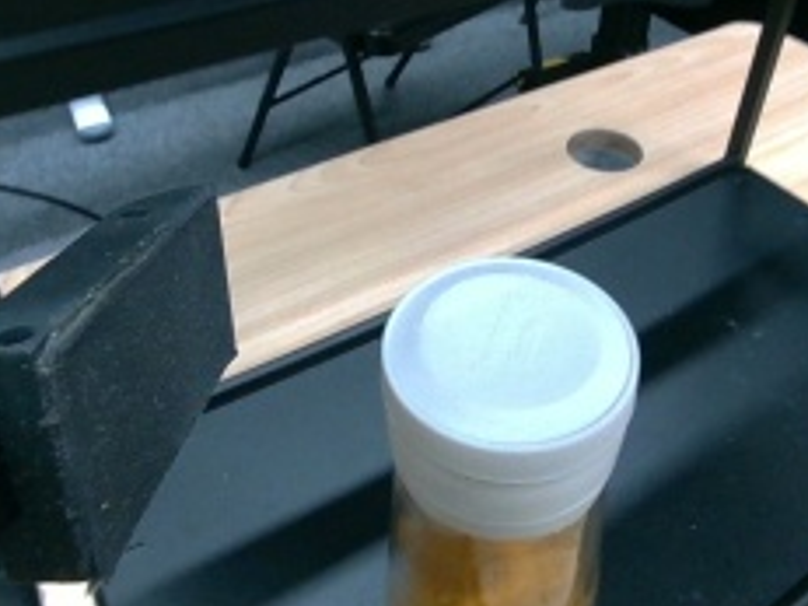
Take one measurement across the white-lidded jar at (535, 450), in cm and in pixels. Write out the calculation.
True size ≈ 4.8 cm
Endpoints: (393, 450), (617, 450)
Size in the image = 617 − 393 = 224 px
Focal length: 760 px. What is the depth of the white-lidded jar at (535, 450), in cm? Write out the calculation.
Distance = focal length × true size / size in the image = 760 × 4.8 / 224 = 16.3 cm
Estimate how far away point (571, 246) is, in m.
0.405
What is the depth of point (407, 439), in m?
0.159
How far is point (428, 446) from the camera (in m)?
0.154
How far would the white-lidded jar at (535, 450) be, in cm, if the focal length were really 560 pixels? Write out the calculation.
Distance = focal length × true size / size in the image = 560 × 4.8 / 224 = 12.0 cm
